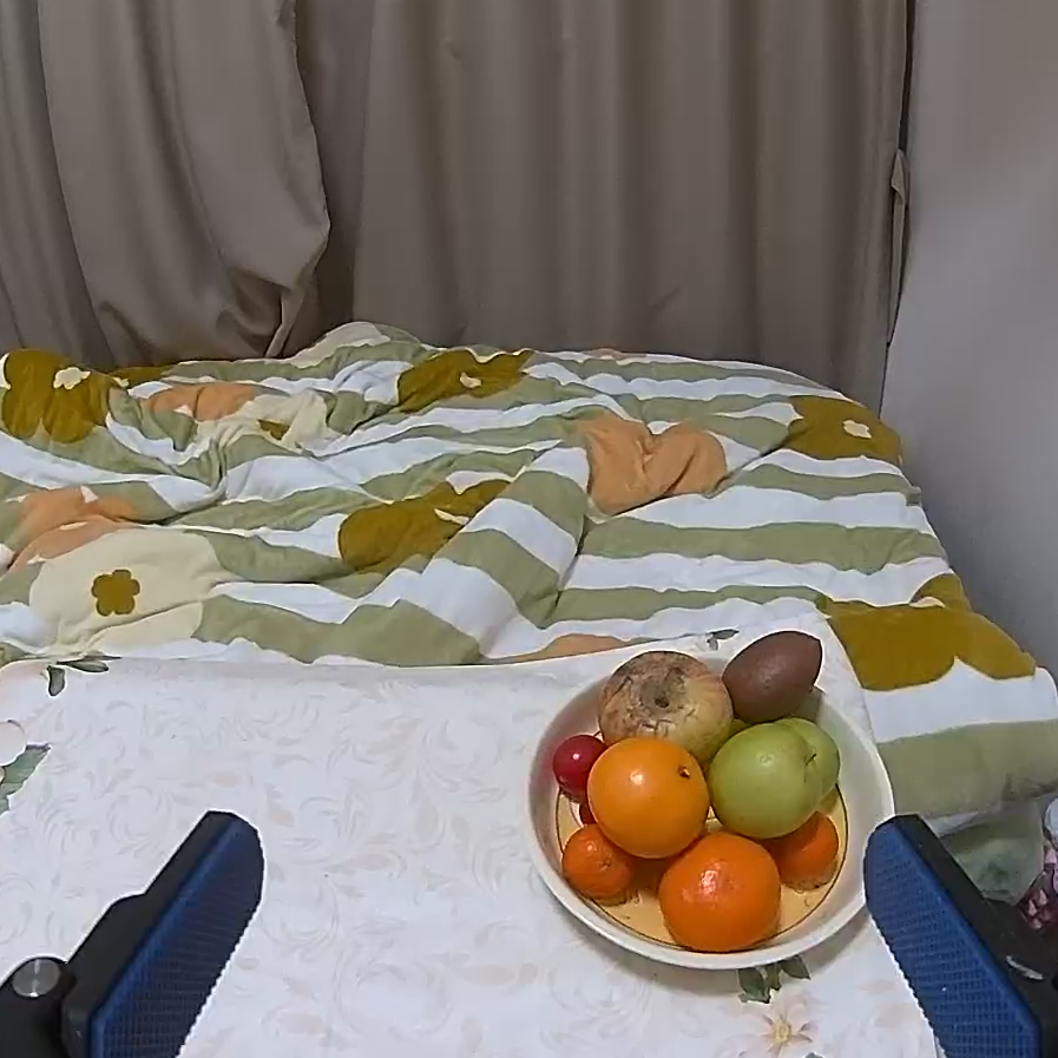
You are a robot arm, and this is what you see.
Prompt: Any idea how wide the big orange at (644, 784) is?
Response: About 5.5 centimetres

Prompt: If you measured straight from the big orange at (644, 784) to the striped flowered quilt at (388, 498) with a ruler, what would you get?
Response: About 70.5 centimetres

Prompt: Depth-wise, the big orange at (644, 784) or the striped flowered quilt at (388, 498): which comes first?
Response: The big orange

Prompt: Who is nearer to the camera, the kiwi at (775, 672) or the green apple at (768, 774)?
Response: The green apple

